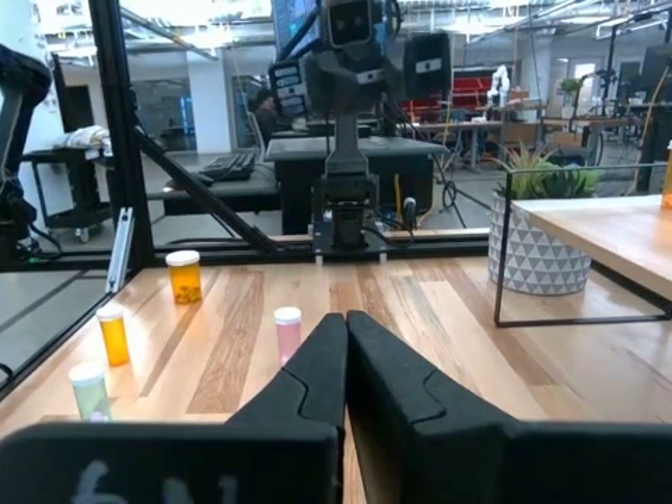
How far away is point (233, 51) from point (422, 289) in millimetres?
3796

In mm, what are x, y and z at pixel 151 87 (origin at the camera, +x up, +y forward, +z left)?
(1435, 3860, 1611)

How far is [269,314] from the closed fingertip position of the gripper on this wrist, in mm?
494

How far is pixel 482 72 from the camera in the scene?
4252 mm

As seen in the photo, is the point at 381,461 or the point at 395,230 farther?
the point at 395,230

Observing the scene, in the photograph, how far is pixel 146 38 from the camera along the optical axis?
377.9 centimetres

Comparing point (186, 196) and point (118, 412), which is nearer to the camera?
point (118, 412)

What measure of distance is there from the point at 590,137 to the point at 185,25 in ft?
12.449

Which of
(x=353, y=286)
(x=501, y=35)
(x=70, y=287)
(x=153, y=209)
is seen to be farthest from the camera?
(x=501, y=35)

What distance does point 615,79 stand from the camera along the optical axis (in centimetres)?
424.1

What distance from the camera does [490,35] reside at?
13.665ft

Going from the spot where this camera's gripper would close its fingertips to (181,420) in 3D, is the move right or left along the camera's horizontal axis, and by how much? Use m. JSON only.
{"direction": "left", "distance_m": 0.138}

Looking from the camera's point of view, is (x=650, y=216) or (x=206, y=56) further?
(x=206, y=56)

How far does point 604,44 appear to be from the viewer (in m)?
4.177

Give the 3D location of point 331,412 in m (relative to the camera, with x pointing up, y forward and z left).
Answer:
(-0.022, 0.062, 0.001)

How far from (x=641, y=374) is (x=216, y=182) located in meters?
1.064

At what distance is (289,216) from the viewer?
1.170m

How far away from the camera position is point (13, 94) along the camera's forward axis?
0.726 metres

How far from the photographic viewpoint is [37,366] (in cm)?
47.1

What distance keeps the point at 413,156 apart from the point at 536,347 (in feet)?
2.571

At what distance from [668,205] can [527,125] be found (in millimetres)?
4349

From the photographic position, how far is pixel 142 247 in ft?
2.529

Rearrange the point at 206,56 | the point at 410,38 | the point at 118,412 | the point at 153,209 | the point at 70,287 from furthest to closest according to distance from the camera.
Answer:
the point at 206,56
the point at 153,209
the point at 70,287
the point at 410,38
the point at 118,412

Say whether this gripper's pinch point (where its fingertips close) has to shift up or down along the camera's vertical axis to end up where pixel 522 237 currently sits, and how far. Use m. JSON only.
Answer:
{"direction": "up", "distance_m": 0.038}

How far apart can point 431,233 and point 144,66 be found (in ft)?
12.452

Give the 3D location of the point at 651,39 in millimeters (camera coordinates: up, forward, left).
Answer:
(1860, 4167, -2753)

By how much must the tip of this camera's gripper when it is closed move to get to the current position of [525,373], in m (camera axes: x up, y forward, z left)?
(-0.098, 0.343, -0.180)
